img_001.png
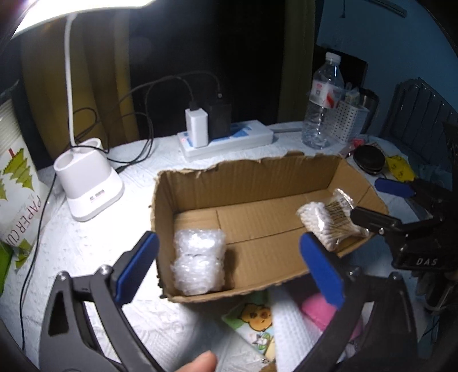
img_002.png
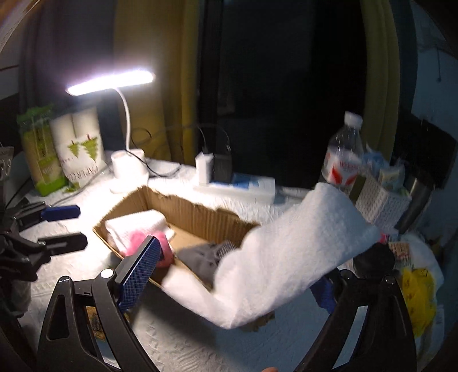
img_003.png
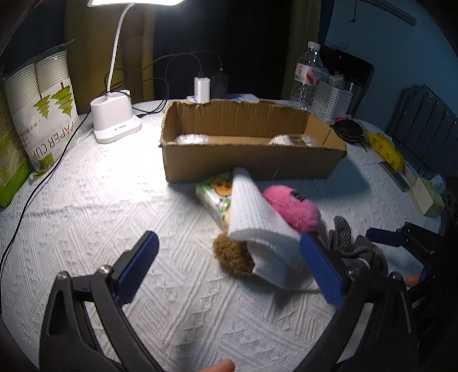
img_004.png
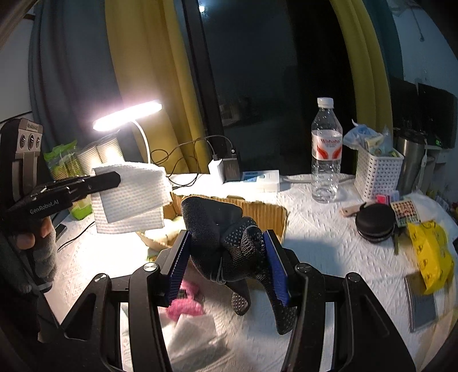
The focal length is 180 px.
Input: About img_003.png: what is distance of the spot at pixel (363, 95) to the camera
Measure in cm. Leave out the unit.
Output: 41.5
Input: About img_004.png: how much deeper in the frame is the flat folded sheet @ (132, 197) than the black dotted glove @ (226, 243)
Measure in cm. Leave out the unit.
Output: 7.4
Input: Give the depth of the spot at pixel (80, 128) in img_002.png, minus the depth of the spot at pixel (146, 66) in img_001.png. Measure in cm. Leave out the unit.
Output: -14.2
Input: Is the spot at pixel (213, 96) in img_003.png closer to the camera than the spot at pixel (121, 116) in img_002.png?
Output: yep
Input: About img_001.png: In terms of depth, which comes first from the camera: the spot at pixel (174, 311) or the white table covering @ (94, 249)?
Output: spot at pixel (174, 311)
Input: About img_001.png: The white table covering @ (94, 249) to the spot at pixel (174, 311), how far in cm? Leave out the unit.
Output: 12.7
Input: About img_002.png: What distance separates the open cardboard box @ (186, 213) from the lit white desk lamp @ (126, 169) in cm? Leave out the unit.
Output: 23.6
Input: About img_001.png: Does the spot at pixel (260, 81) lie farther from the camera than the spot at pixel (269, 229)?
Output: yep
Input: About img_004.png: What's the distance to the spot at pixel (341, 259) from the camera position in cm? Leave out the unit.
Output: 22.6
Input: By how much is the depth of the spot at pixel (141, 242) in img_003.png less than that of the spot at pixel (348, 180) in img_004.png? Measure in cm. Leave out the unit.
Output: 31.2
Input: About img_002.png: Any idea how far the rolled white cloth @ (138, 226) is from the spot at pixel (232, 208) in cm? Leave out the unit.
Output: 19.0
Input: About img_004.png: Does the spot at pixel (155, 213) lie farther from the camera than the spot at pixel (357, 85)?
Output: nope
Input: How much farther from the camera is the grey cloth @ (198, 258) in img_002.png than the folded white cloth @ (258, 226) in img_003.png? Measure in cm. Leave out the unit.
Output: 7.2
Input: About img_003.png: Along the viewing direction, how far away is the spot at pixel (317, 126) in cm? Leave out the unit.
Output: 28.4
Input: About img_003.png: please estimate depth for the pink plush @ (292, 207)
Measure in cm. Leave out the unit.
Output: 16.8
